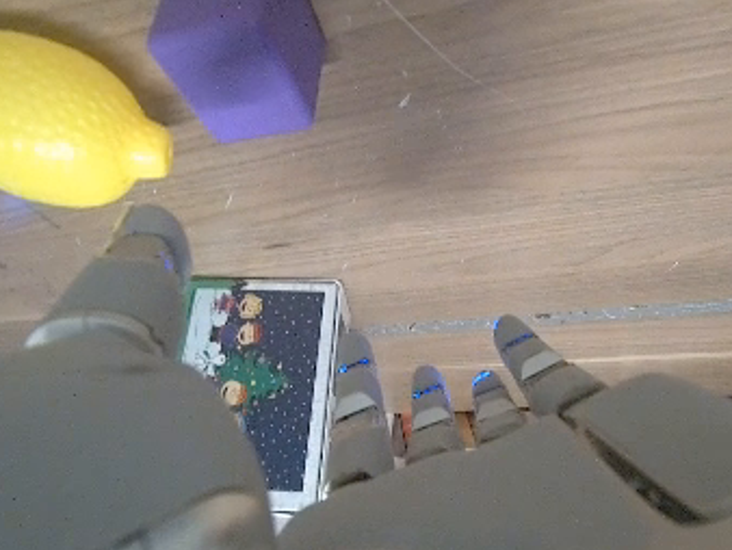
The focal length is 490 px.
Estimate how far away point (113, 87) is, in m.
0.190
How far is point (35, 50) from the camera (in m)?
0.178
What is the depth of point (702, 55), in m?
0.188
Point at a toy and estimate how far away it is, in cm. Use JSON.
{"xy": [37, 120], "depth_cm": 17.5}
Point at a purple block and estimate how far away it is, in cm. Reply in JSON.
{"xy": [234, 44], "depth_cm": 14.6}
